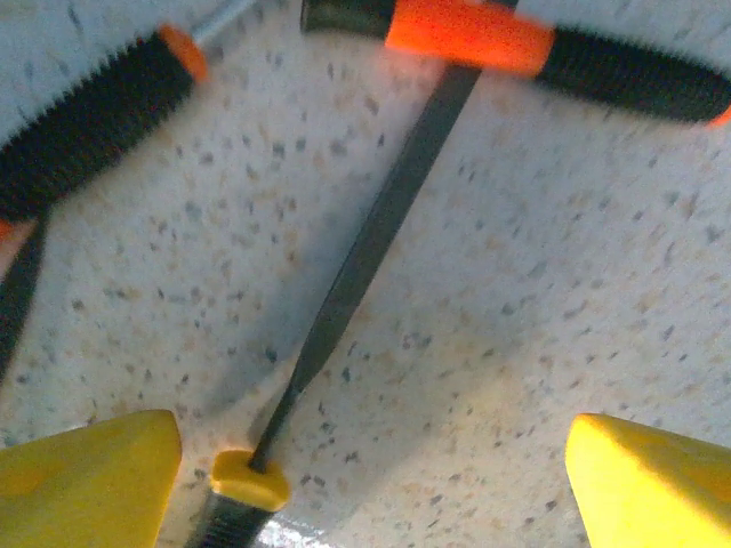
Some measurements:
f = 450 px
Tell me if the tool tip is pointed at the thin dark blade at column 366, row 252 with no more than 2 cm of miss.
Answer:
no
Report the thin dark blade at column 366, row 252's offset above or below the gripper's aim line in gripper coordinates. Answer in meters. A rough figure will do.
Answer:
0.03 m up
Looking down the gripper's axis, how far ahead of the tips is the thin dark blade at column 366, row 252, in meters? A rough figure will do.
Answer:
0.02 m
